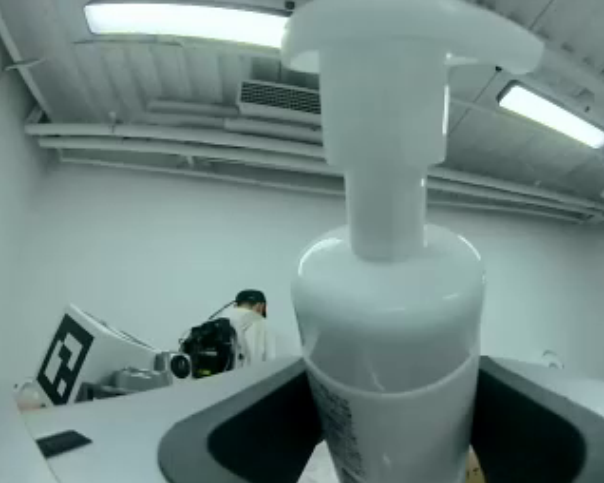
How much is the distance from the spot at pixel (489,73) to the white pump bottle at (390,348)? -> 215.0 cm
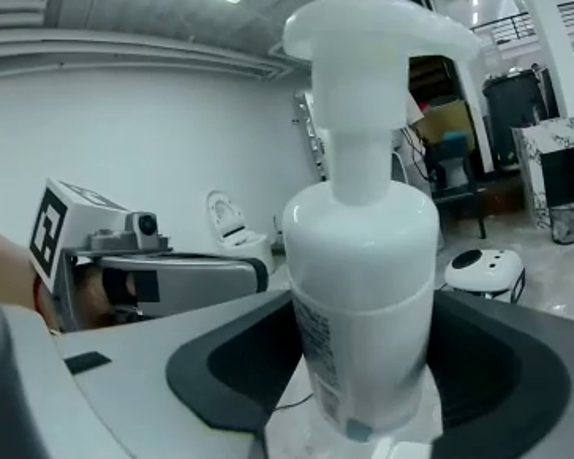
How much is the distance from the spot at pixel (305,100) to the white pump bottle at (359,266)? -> 447.9 cm
